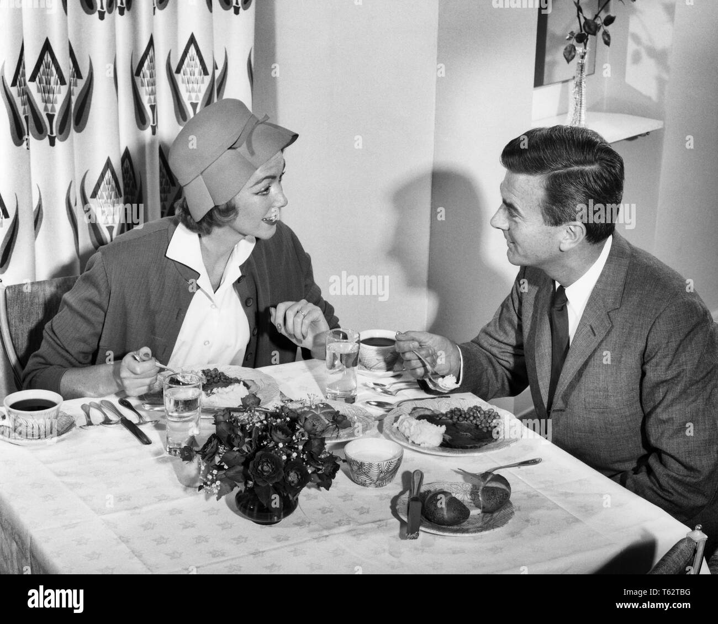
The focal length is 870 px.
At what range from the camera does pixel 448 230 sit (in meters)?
3.87

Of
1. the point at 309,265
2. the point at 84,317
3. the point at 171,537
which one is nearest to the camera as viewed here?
the point at 171,537

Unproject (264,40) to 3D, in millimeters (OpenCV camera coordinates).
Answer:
(-358, -1033, 3318)

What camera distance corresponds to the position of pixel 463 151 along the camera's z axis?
12.2 ft

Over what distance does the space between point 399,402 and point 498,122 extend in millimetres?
1851

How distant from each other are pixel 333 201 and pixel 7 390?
4.98 feet

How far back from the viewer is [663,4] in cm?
424

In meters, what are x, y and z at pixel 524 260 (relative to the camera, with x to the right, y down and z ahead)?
(0.41, -0.13, 2.17)

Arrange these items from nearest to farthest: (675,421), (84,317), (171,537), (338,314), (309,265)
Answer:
(171,537) → (675,421) → (84,317) → (309,265) → (338,314)

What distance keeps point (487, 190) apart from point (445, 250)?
365 mm

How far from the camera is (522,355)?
7.94ft

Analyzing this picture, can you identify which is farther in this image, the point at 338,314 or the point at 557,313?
the point at 338,314

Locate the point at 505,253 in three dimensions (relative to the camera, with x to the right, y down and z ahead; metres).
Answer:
(0.62, -0.25, 3.71)

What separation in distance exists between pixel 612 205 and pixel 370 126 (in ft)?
5.70

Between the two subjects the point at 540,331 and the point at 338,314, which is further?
the point at 338,314

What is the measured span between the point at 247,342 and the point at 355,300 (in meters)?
1.38

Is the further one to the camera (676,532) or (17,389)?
(17,389)

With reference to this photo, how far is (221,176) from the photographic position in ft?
7.48

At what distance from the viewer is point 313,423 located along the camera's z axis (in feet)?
5.12

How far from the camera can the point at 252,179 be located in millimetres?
2330

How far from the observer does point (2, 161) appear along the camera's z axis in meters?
2.56

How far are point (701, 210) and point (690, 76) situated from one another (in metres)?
0.77

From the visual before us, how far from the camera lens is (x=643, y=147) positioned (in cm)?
445
